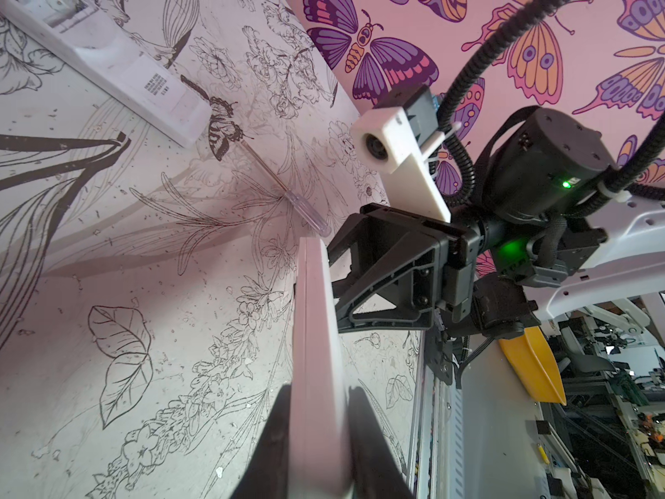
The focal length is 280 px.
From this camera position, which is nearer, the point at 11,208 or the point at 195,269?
the point at 11,208

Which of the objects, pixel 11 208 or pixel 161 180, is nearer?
pixel 11 208

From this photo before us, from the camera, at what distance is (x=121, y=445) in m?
0.16

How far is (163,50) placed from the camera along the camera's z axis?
0.899 feet

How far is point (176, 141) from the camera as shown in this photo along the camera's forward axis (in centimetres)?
24.6

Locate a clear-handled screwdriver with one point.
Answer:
[283, 190]

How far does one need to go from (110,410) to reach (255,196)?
0.20 meters

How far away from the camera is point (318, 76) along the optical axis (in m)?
0.51

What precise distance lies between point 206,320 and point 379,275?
140 millimetres

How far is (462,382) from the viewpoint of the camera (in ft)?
1.66

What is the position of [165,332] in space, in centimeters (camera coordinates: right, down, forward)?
(-11.8, 5.5, 19.5)

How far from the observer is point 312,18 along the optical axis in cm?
57.1

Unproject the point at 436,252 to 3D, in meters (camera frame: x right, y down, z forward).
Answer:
(0.062, 0.001, 0.172)

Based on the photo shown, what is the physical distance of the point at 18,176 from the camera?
0.16 metres

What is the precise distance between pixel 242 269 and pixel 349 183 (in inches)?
10.21

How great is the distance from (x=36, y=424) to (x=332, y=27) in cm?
68.6

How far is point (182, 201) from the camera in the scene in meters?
0.24

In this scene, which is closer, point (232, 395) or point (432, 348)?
point (232, 395)
